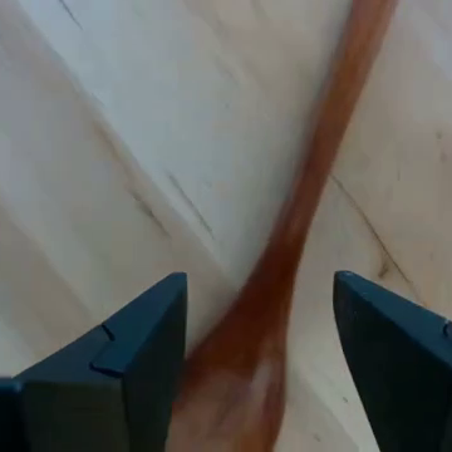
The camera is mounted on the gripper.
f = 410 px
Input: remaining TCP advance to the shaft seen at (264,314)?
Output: 1.8 centimeters
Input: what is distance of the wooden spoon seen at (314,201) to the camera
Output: 12.9 centimeters
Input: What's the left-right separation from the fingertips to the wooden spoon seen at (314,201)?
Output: 1.6 centimeters to the right
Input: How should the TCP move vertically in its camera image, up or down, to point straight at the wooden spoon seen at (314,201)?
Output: Up
